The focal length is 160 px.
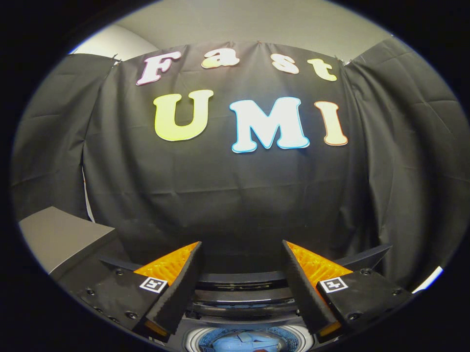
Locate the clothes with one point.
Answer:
(243, 342)

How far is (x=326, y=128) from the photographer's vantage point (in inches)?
26.95

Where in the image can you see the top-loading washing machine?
(241, 301)

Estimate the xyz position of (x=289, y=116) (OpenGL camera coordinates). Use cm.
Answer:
(24.9, 32.5, -67.2)

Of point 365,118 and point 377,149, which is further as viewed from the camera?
point 365,118

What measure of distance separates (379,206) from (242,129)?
779 mm

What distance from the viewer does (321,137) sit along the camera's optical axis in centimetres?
68.2

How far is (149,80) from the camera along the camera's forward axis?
710 millimetres

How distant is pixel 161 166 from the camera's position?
0.73 metres

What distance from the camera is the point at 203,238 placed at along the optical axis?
72.3cm

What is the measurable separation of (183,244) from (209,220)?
0.737 ft

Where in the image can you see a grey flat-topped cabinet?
(58, 234)

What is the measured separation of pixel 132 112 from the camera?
70.1 cm

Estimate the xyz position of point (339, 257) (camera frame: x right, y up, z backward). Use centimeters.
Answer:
(65.3, -59.4, -72.9)

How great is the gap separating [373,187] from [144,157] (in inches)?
45.00

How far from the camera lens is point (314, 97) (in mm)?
697

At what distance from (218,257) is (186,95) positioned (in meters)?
1.00

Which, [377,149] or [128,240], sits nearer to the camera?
[377,149]

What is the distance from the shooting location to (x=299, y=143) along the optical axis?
0.67 metres
